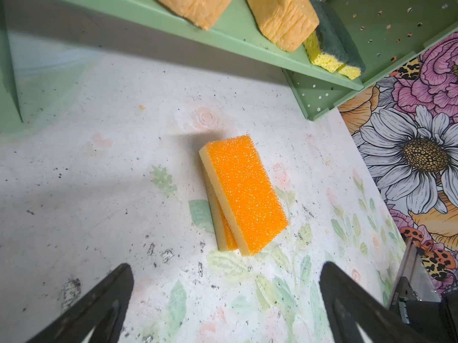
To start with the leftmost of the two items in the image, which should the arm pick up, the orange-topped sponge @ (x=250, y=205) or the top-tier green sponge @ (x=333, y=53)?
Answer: the orange-topped sponge
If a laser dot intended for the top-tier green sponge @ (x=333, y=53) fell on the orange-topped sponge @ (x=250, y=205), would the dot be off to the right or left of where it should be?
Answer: left
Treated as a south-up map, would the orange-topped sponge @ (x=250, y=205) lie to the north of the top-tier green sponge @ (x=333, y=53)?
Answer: yes
